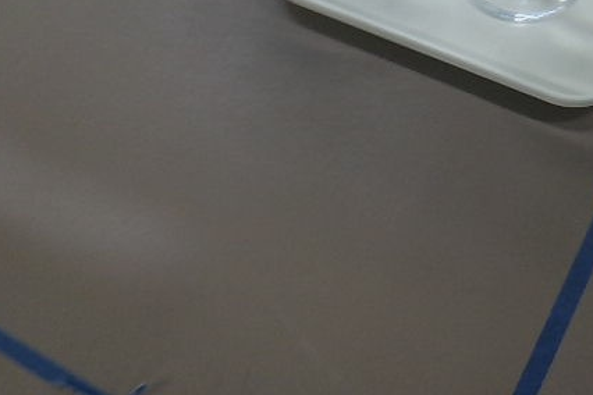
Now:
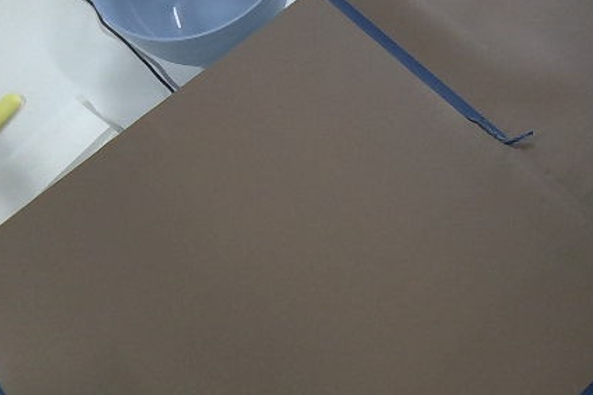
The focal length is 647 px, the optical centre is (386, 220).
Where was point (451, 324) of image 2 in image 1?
out of view
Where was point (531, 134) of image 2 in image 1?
[144, 388]
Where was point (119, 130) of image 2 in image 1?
out of view
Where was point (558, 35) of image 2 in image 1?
[163, 204]
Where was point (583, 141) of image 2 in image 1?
[225, 371]
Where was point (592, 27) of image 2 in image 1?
[208, 177]
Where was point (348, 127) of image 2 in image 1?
out of view
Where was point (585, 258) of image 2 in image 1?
out of view
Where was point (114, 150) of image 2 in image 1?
out of view
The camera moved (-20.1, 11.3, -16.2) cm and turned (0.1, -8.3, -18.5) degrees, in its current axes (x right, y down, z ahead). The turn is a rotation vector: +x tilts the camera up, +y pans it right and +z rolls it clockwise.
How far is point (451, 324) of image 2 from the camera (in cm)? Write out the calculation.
Same point in image 1: out of view, so can't triangulate
Estimated depth ~ 44.6 cm
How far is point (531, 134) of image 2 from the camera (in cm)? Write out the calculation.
Same point in image 1: (144, 388)
Lens distortion: small
With the camera's turn undone = (144, 388) rotated by (-0.1, 8.3, 18.5) degrees = (206, 314)
Shift in x = 206 - 531 = -325 px
Pixels from centre = 206 - 386 = -180 px
Depth = (focal length * move right - pixels from centre * move ahead) / shift = (647 * (-20.1) - (-180) * (-16.2)) / (-325) = (-13004.7 - 2916) / (-325) = -15920.7 / (-325) = 49.0 cm
